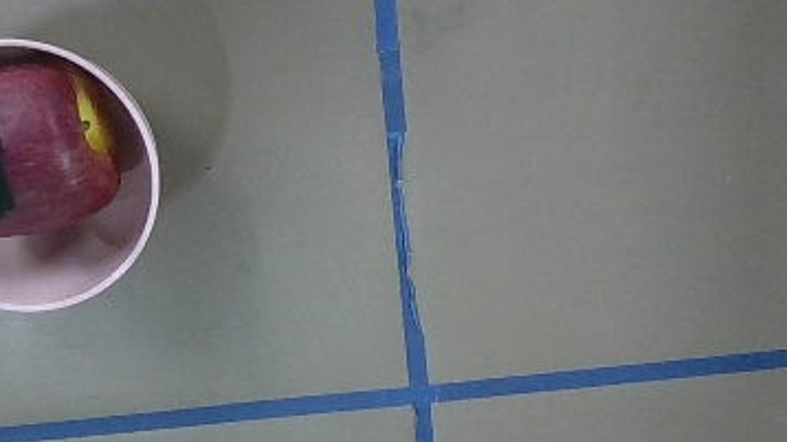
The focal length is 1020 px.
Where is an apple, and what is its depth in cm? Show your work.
Pixel: (45, 102)
Endpoints: (6, 62), (35, 231)
Span in the image = √((35 − 6)² + (231 − 62)²) = 171 px
Physical span ≈ 7.3 cm
Depth = focal length × physical span ÷ span in the image = 1020 × 7.3 ÷ 171 = 43.5 cm
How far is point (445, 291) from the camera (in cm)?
50.5
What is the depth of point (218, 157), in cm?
48.8
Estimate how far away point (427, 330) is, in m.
0.509
